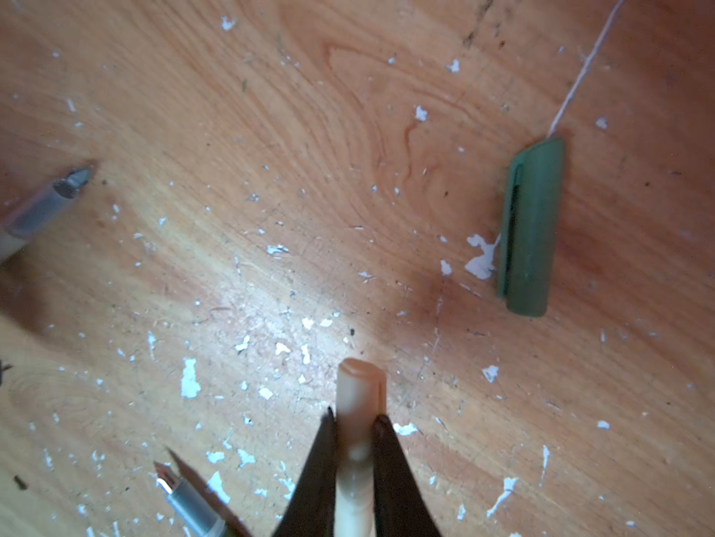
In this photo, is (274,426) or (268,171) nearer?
(268,171)

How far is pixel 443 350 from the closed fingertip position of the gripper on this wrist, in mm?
52

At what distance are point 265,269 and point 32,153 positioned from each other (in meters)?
0.114

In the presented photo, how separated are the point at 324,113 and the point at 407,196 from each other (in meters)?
0.044

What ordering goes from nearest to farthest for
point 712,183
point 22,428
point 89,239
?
point 712,183, point 89,239, point 22,428

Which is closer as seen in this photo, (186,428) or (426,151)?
(426,151)

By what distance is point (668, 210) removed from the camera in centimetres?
10.9

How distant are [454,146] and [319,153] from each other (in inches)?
2.04

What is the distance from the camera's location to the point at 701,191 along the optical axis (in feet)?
0.349

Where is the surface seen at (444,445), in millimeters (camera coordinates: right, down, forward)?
(39, 74, 137)

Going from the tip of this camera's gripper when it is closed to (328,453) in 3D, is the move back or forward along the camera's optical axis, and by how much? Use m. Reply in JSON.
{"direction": "back", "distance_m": 0.019}

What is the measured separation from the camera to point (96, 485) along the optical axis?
0.536ft

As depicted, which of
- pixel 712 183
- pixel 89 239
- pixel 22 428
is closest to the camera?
pixel 712 183

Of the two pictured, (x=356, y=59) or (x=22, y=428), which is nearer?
(x=356, y=59)

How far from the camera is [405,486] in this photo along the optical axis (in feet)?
0.220

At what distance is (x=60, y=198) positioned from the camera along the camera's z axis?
0.125m

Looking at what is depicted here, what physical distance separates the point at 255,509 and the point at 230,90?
7.23 inches

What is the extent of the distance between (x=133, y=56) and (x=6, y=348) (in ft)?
0.496

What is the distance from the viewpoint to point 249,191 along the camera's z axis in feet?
0.404

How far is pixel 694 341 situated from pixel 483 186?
9.9cm

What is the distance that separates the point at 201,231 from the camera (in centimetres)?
12.9

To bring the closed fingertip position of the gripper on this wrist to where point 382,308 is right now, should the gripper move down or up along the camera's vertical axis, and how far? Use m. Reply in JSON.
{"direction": "up", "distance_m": 0.032}

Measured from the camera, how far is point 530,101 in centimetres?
10.6

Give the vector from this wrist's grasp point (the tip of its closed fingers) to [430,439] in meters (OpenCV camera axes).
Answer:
(0.034, 0.024, 0.041)

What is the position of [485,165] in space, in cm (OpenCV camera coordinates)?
(4.8, -3.6, 11.2)

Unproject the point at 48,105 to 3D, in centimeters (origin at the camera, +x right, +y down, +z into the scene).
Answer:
(-13.1, -6.5, 12.5)

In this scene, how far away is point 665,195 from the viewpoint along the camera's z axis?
0.108 meters
